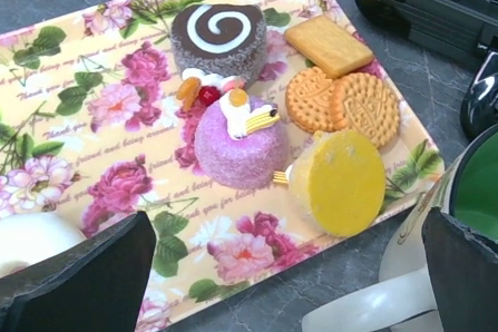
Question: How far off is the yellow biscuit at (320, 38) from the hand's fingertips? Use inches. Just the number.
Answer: 7.8

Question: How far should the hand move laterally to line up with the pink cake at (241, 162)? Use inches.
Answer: left by 1.1

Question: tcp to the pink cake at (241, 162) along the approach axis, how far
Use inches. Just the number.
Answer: 3.5

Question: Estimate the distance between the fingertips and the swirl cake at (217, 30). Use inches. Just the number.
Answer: 7.0

